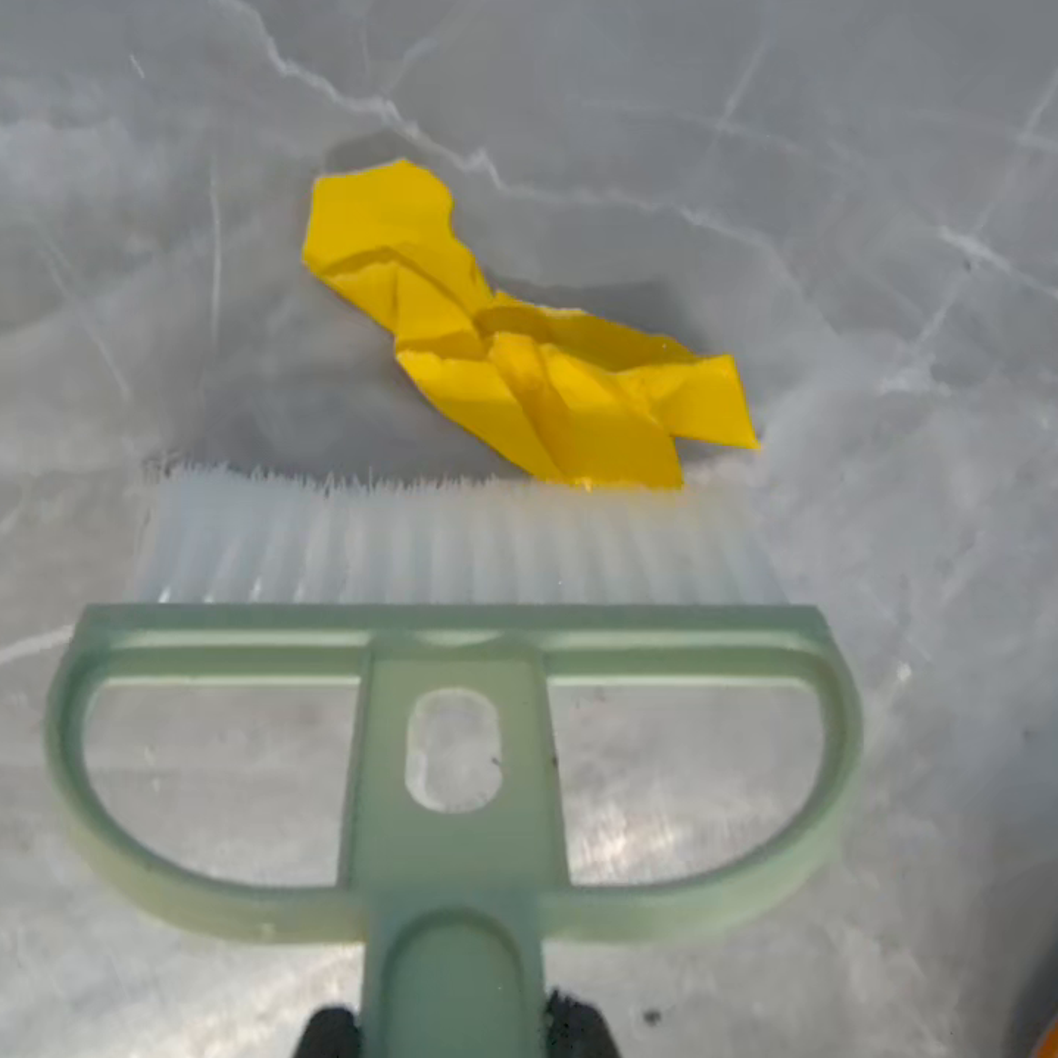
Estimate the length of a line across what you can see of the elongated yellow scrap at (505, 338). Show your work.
True size: about 7.6 cm
Opposite edges: (310, 219), (674, 442)
Size in the image = sqrt((674 - 310)^2 + (442 - 219)^2) = 427 px
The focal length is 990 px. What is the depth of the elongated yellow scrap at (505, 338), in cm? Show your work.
Distance from the camera = focal length * true size / size in the image = 990 * 7.6 / 427 = 17.6 cm
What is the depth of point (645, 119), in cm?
18.0
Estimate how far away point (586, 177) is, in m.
0.180
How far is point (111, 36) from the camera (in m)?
0.168
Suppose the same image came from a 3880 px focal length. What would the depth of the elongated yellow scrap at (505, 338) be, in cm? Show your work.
Distance from the camera = focal length * true size / size in the image = 3880 * 7.6 / 427 = 69.1 cm
